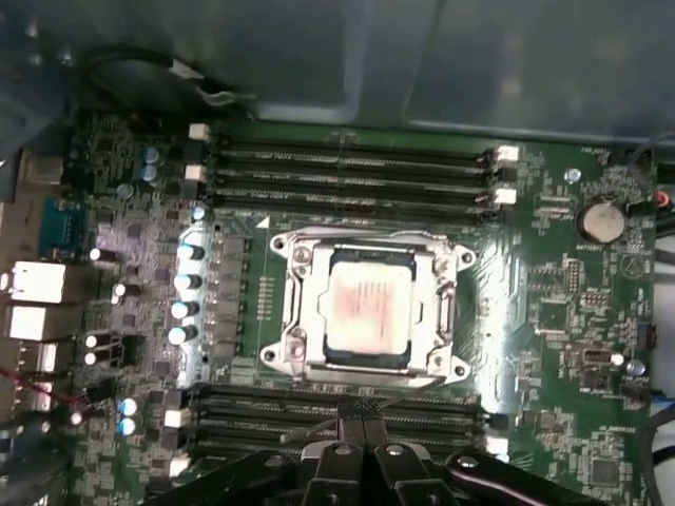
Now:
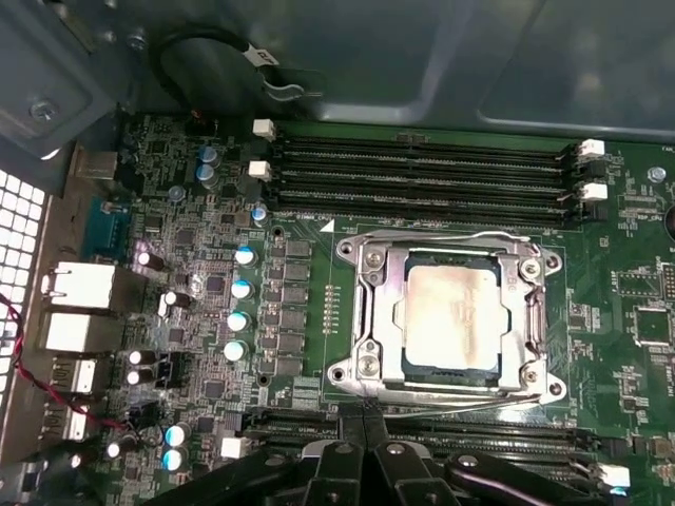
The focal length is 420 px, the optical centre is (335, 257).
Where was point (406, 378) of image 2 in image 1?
[328, 361]
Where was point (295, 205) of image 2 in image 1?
[234, 202]
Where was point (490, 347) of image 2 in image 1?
[403, 335]
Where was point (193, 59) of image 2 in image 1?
[124, 73]
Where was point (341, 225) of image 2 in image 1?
[275, 221]
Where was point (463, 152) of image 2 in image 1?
[390, 153]
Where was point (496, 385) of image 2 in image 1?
[405, 367]
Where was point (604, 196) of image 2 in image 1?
[512, 201]
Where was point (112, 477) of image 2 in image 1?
[79, 438]
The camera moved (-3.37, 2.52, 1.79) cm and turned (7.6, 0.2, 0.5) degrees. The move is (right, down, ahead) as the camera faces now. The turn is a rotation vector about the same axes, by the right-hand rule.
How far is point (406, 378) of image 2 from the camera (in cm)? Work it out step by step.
Match in image 1: (328, 361)
Lens distortion: small
Without the rotation = (328, 361) rotated by (-7.6, -0.2, -0.5) degrees = (327, 423)
Shift in x = 327 - 406 = -79 px
Pixels from centre = 327 - 335 = -8 px
Depth = (focal length · move right - pixels from centre · move ahead) / shift = (420 · (-3.37) - (-8) · 1.79) / (-79) = (-1415.4 - (-14.32)) / (-79) = -1401.08 / (-79) = 17.7 cm
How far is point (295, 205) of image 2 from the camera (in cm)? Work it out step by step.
Match in image 1: (234, 202)
Lens distortion: small
Without the rotation = (234, 202) rotated by (-7.6, -0.2, -0.5) degrees = (233, 259)
Shift in x = 233 - 295 = -62 px
Pixels from centre = 233 - 335 = -102 px
Depth = (focal length · move right - pixels from centre · move ahead) / shift = (420 · (-3.37) - (-102) · 1.79) / (-62) = (-1415.4 - (-182.58)) / (-62) = -1232.82 / (-62) = 19.9 cm
